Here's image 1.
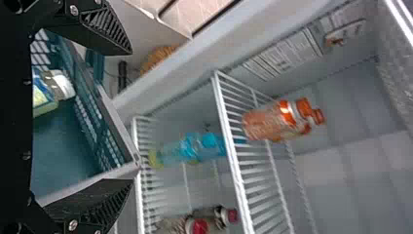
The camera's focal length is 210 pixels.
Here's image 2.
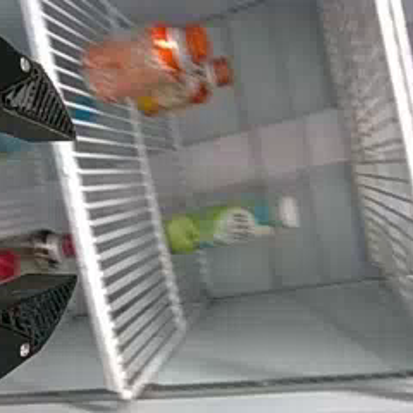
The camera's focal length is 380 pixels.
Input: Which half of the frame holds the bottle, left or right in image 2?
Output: left
